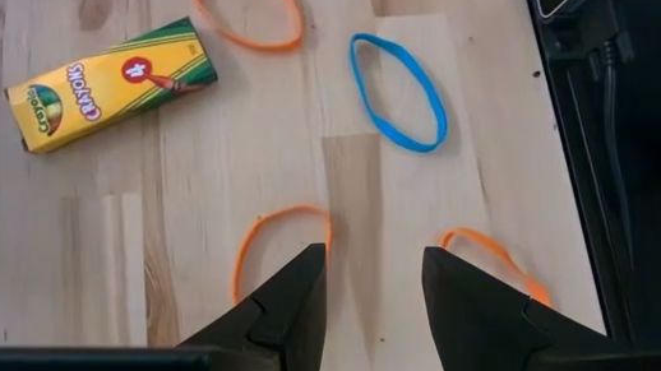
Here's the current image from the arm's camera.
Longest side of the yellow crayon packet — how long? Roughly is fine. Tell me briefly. Estimated 10 centimetres.
